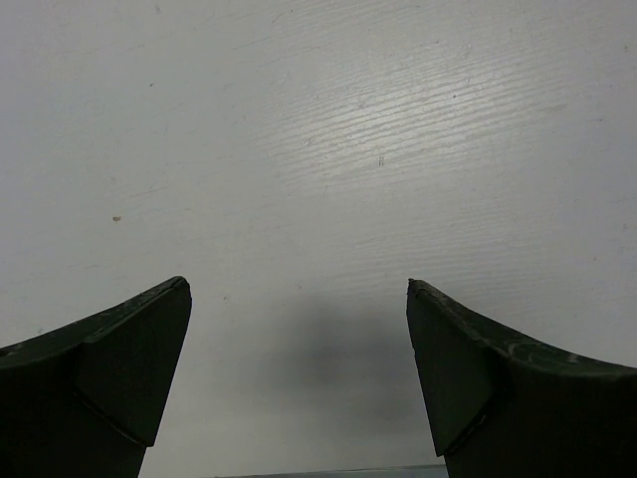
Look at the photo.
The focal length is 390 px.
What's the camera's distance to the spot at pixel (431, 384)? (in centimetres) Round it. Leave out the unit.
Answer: 12
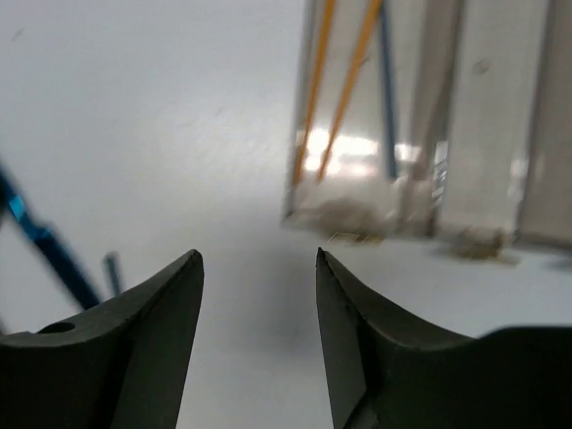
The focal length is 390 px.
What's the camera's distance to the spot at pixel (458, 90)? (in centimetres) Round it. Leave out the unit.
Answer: 26
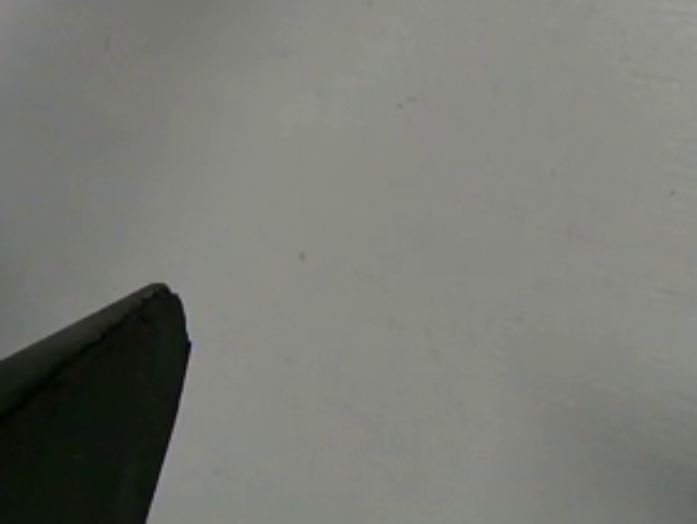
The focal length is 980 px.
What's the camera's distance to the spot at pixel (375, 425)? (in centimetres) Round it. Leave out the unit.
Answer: 36
